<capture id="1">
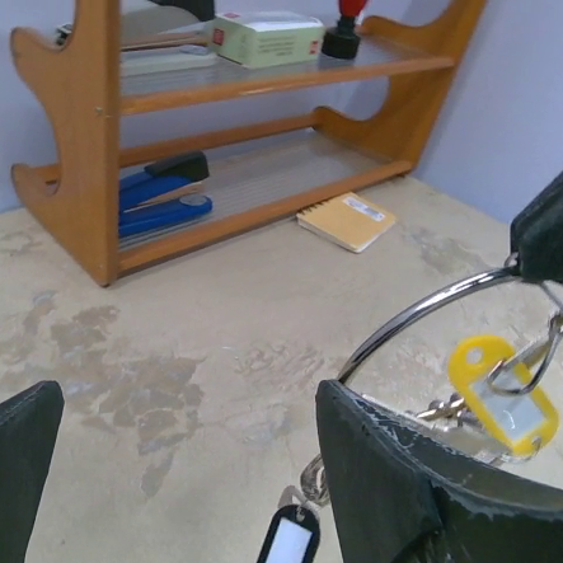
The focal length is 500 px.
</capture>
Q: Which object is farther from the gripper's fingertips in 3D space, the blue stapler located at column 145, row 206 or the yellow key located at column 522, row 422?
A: the blue stapler
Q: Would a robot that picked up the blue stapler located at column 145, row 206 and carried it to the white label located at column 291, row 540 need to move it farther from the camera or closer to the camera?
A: closer
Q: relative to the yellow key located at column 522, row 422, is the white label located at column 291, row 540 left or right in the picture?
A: left
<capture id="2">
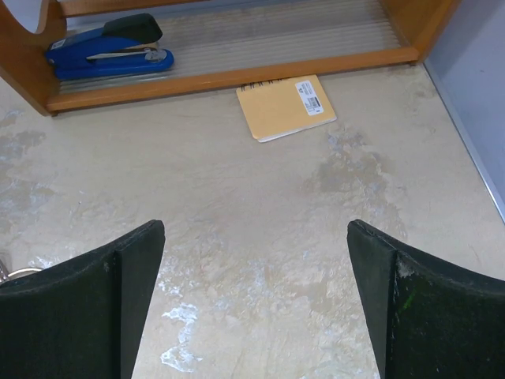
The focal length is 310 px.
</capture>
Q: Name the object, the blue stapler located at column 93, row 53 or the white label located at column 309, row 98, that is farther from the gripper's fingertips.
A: the blue stapler
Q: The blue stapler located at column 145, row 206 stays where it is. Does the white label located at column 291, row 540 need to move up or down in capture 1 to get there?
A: up
